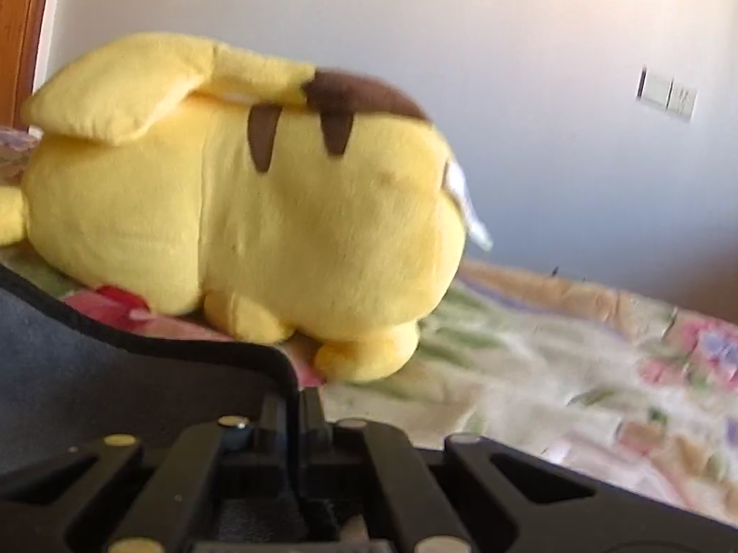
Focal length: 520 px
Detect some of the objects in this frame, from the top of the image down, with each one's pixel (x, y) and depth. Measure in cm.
white wall switch: [654, 90], 101.6 cm
white wall switch: [681, 102], 99.6 cm

